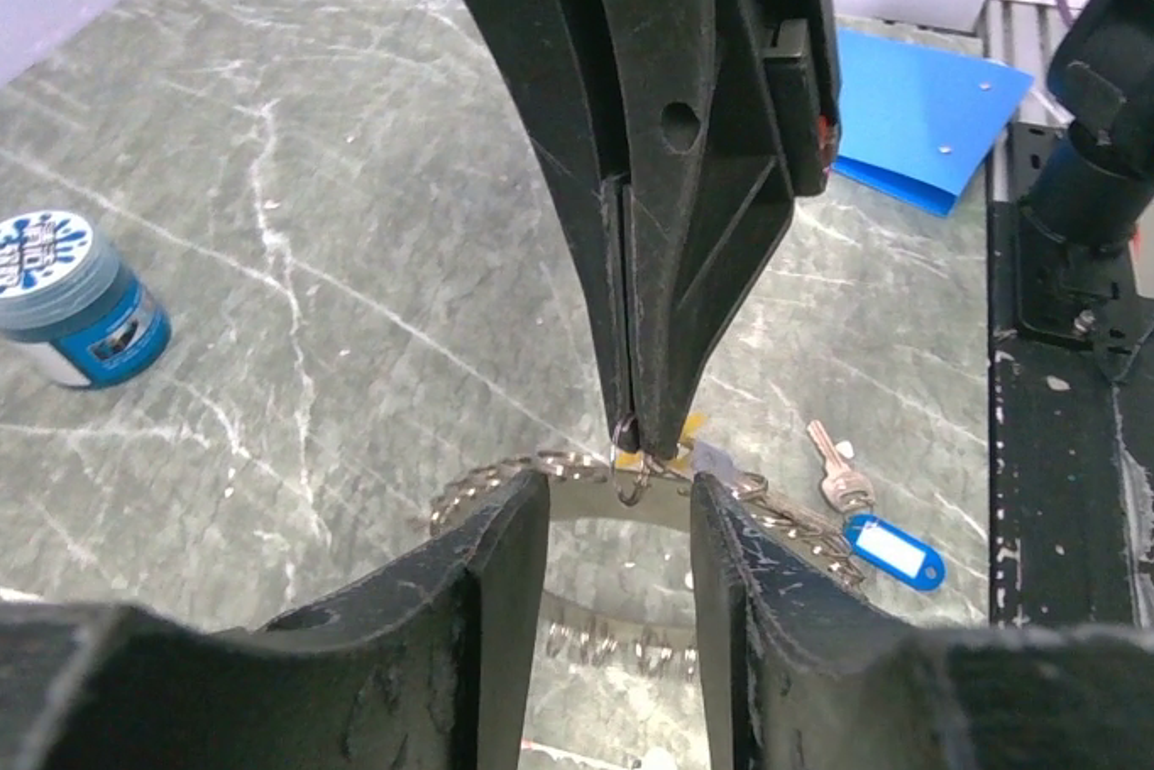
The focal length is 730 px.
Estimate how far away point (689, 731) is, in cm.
29.7
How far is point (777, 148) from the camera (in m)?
0.178
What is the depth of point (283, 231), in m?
0.454
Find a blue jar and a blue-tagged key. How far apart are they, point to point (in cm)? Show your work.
Blue jar: at (44, 281), depth ≈ 33.5 cm
Blue-tagged key: at (885, 545), depth ≈ 34.0 cm
Offset in the image plane ≈ 40.9 cm
Depth offset = 34.0 - 33.5 = 0.5 cm
Total distance = √(offset in the image plane² + depth offset²) = √(40.9² + 0.5²) = 40.9 cm
